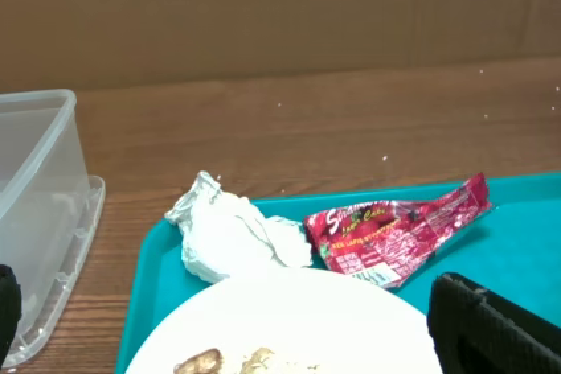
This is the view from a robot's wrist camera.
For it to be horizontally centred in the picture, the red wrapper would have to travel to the left.
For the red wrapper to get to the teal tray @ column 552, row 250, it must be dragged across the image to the right.
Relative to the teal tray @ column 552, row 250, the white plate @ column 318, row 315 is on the left in the image.
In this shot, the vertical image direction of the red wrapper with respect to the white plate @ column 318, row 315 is up.
